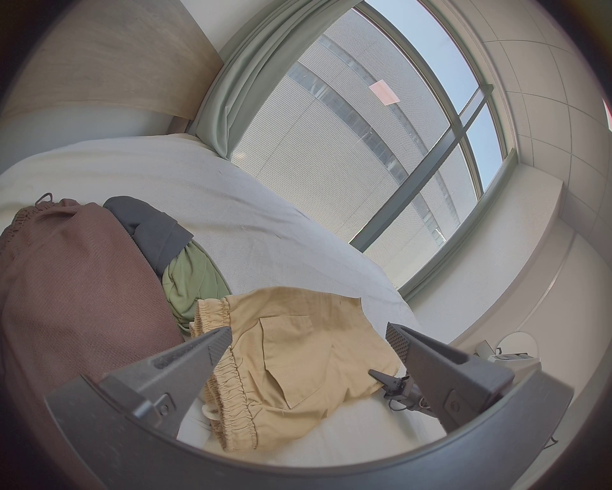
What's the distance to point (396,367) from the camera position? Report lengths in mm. 343 millimeters
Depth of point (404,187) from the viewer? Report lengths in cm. 131.2 centimeters
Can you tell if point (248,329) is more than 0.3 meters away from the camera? No
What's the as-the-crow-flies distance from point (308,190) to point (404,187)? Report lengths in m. 0.883 meters
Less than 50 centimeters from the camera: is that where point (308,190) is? No
